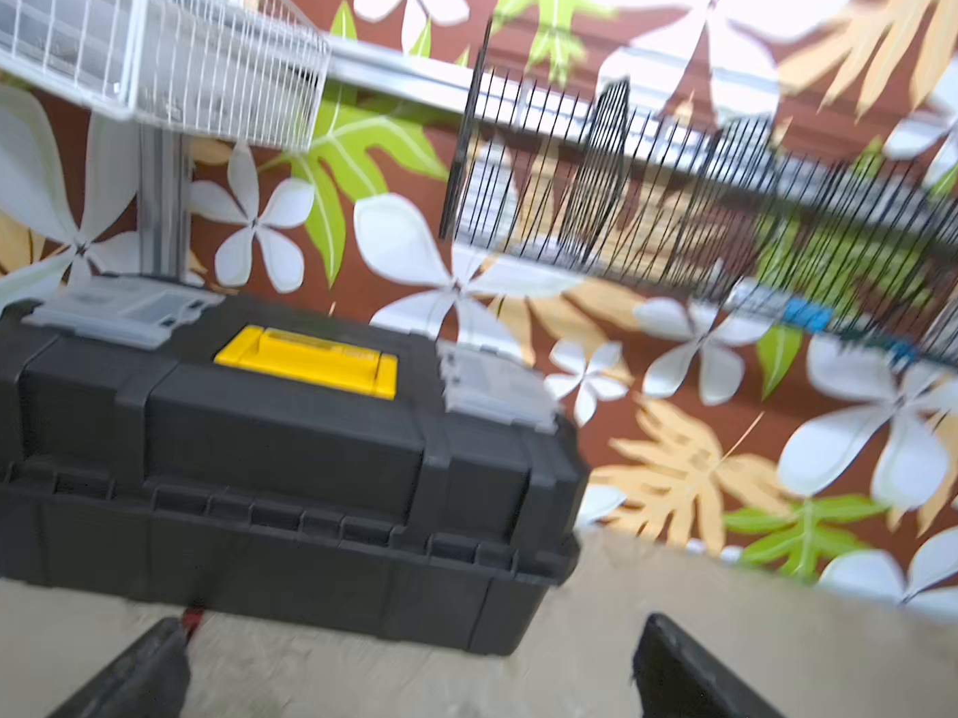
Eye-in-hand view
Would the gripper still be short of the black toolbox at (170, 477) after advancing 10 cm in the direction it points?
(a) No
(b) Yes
b
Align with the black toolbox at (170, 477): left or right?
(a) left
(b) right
a
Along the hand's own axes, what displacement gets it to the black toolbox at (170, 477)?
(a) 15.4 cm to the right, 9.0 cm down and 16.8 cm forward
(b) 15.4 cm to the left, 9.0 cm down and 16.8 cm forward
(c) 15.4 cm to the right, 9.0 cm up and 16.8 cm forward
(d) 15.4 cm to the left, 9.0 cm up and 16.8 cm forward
b
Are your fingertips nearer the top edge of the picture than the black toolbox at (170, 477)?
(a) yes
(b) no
b
